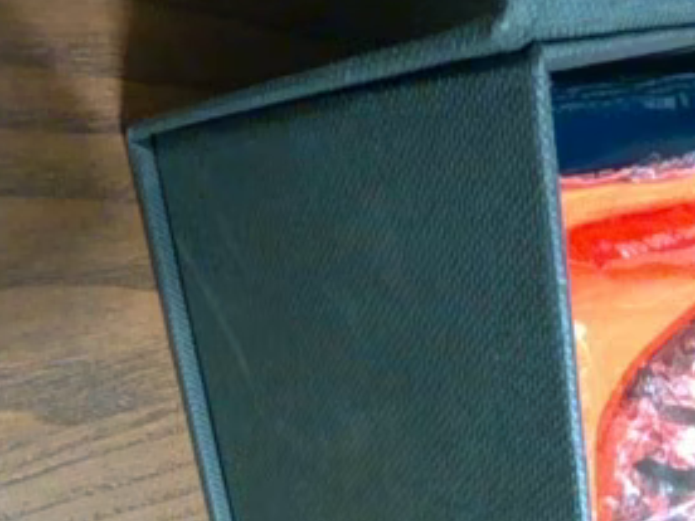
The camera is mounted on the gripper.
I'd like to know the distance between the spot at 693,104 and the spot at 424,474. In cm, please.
9.8
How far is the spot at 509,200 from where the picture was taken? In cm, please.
8.8
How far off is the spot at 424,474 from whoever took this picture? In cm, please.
10.8
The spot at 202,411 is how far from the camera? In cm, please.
14.8
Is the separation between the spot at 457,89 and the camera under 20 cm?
Yes
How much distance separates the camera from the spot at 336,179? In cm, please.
10.6
